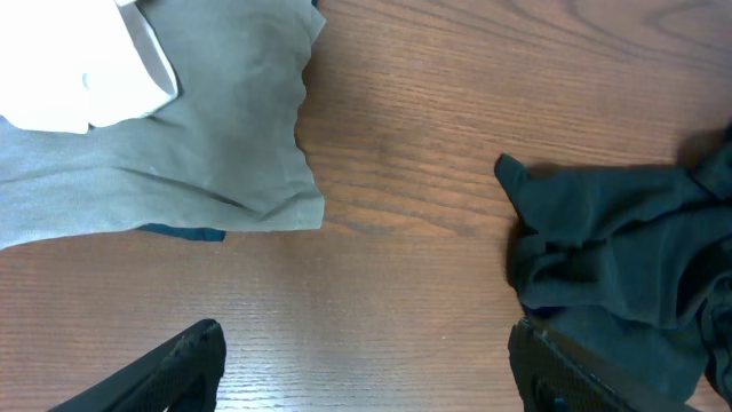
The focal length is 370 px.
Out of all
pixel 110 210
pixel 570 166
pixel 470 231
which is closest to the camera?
pixel 110 210

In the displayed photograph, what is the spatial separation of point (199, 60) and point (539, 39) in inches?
12.70

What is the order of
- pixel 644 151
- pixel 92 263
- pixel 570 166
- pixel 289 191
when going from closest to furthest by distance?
pixel 289 191
pixel 92 263
pixel 570 166
pixel 644 151

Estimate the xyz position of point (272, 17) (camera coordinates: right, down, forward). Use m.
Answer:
(-0.062, -0.121, 0.237)

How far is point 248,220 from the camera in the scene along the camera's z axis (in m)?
0.206

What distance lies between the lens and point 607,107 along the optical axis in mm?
376

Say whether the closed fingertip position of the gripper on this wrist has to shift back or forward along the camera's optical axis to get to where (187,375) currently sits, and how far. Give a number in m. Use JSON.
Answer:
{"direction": "back", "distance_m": 0.018}

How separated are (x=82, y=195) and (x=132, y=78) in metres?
0.060

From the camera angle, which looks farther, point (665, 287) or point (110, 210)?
point (665, 287)

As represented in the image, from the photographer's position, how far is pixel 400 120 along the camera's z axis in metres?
0.322

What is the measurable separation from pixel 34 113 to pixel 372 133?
21.4 cm

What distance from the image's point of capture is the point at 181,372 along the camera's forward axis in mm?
75

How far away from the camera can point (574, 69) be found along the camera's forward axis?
0.375 m

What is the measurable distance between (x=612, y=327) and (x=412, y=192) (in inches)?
7.96

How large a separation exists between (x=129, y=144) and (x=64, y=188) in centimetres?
3.5

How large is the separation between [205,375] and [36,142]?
0.170 metres

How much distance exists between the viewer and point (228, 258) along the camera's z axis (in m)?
0.273

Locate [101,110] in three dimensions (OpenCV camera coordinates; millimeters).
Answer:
(-133, -48, 182)

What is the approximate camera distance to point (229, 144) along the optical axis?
21.1 centimetres

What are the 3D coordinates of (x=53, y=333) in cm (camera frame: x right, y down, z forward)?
(-20.7, 8.4, 24.1)

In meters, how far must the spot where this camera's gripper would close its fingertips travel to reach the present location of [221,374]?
0.039

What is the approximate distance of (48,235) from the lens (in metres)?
0.162

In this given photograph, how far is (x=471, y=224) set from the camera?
0.322 meters

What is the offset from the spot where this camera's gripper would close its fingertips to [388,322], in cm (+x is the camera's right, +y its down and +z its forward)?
(1.6, 5.8, 19.7)

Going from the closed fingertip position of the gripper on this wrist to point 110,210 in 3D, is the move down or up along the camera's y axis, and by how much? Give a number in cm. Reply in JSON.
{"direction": "up", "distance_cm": 3.2}

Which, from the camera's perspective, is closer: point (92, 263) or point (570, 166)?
point (92, 263)

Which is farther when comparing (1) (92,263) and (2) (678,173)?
(2) (678,173)
